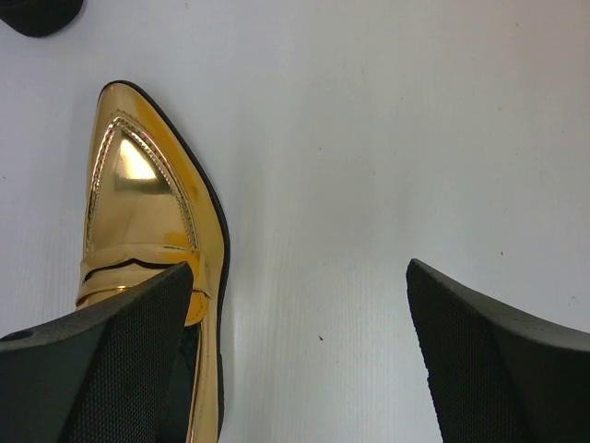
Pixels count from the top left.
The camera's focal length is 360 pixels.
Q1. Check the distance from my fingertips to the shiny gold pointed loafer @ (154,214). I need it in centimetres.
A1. 14.1 cm

